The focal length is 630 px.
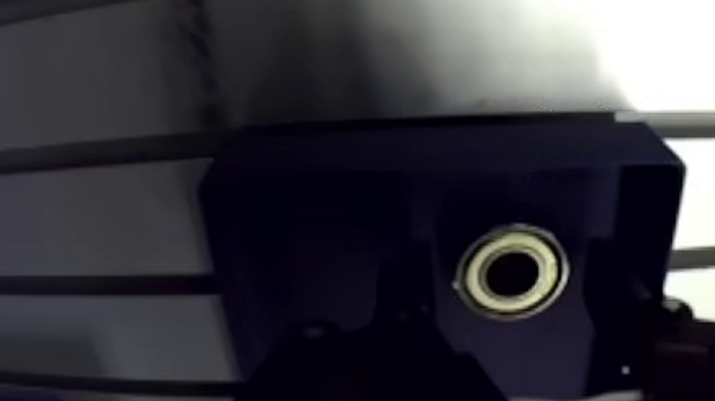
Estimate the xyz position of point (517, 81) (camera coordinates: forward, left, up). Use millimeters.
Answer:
(169, -44, 33)

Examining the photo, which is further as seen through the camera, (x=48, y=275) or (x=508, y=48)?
(x=48, y=275)

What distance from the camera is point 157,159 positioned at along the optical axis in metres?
0.19

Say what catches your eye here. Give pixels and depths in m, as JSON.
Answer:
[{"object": "bearing", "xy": [516, 272], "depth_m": 0.177}, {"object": "black tray", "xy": [318, 239], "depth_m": 0.182}]

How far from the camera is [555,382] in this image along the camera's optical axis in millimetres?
214

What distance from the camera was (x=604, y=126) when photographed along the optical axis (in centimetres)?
16.6

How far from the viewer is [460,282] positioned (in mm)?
178

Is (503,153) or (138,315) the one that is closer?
(503,153)

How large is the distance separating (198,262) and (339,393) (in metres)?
0.09

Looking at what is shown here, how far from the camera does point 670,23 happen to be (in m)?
0.16

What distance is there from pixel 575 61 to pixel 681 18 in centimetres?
3.5

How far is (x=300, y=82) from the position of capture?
0.17 m

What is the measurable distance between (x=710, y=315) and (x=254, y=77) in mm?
181

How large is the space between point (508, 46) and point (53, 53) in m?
0.13

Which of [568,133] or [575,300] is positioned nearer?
[568,133]

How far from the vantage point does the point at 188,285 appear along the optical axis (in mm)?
212

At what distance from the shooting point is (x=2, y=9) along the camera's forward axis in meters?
0.17

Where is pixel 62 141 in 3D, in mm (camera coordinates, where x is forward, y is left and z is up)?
(183, 94, 19)
